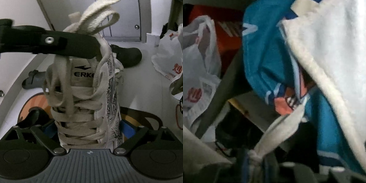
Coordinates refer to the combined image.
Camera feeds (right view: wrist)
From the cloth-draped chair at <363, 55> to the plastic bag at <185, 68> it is 37.3 centimetres.
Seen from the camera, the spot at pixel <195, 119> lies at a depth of 52.8 centimetres.
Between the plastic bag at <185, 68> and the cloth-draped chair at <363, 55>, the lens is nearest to the cloth-draped chair.
